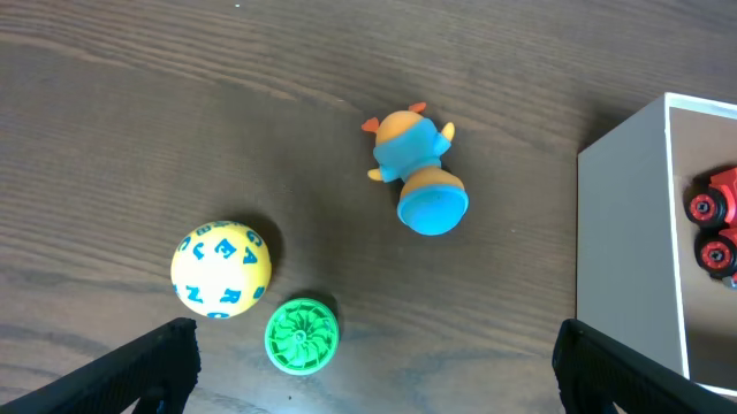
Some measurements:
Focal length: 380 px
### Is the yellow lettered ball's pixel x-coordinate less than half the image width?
Yes.

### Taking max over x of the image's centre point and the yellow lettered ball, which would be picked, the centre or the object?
The centre.

